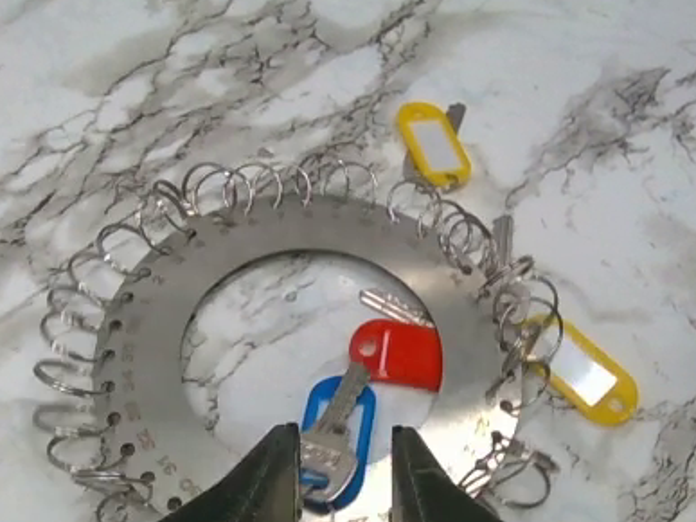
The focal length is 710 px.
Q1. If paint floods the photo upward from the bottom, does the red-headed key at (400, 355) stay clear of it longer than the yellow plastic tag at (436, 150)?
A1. No

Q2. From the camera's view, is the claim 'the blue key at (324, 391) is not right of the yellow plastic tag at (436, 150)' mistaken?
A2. No

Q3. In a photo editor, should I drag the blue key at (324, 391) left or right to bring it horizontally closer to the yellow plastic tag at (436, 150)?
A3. Right

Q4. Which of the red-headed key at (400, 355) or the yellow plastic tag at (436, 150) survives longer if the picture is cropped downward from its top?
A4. The red-headed key

